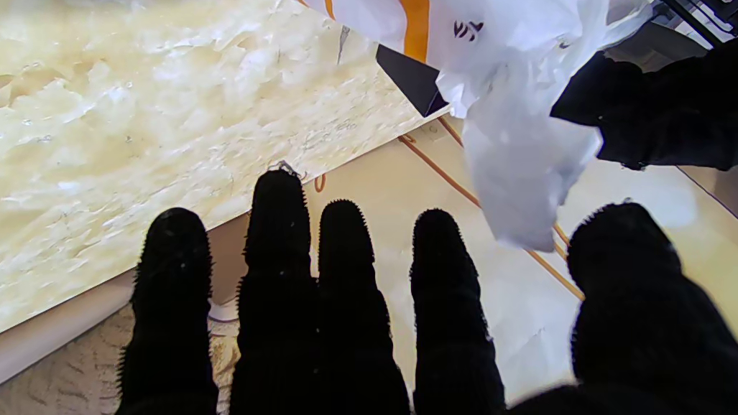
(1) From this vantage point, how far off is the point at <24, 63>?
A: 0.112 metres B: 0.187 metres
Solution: B: 0.187 metres
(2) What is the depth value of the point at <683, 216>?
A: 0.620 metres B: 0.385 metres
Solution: A: 0.620 metres
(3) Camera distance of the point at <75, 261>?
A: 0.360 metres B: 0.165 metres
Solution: A: 0.360 metres
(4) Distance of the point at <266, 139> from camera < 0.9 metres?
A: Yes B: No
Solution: A: Yes
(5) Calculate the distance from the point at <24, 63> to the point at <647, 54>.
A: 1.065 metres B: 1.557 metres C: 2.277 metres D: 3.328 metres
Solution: A: 1.065 metres
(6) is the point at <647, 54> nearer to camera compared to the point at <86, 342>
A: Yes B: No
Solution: B: No
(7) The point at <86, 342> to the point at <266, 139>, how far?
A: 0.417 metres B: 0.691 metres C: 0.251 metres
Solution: C: 0.251 metres
